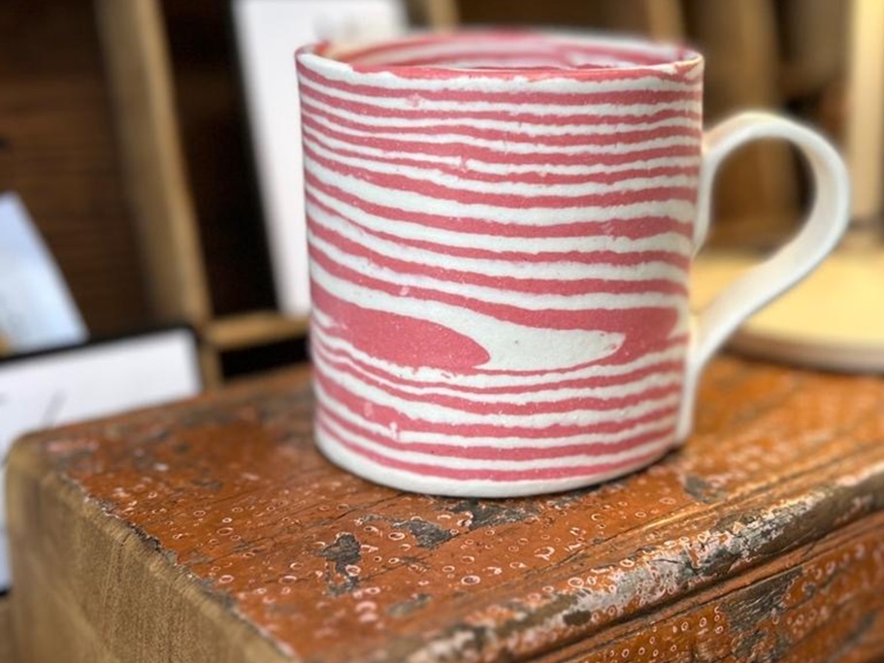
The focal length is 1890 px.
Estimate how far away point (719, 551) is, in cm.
39.0
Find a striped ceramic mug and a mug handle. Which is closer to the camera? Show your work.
Striped ceramic mug: pixel (519, 255), depth ≈ 39.2 cm
Mug handle: pixel (781, 259), depth ≈ 43.3 cm
Depths: 39.2 < 43.3
Answer: striped ceramic mug
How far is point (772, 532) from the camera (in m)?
0.399
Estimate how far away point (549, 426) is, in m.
0.401
